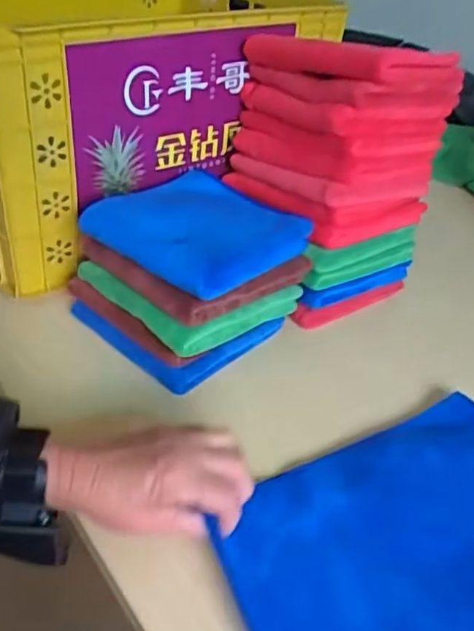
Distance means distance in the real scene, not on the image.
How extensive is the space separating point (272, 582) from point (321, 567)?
0.038 metres

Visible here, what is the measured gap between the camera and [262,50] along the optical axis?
67.1 centimetres

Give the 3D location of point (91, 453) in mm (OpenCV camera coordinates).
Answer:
(-103, 98, 410)

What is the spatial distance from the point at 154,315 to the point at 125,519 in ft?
0.669

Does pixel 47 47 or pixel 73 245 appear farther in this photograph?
pixel 73 245

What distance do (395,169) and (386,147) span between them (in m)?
0.025

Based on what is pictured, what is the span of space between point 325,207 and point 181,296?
191 mm

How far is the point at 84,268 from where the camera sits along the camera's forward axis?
61.8cm

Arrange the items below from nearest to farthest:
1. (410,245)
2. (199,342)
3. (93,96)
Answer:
(199,342) < (93,96) < (410,245)

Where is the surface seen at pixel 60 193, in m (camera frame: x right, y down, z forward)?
(-0.192, -0.132, 0.622)

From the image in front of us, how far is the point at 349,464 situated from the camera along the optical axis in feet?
1.627

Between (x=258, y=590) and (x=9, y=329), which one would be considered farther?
(x=9, y=329)

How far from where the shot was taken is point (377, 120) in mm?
629

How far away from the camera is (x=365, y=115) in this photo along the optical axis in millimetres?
613

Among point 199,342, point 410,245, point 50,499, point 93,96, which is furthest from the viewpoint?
point 410,245

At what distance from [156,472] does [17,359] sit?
328 mm

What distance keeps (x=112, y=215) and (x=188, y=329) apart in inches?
5.79

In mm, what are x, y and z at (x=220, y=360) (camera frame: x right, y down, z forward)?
(-17, 45, 590)

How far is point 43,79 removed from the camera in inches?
21.92

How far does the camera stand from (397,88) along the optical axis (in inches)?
24.19

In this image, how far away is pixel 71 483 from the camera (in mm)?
394

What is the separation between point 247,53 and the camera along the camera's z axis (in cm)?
66.8

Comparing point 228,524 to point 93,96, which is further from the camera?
point 93,96
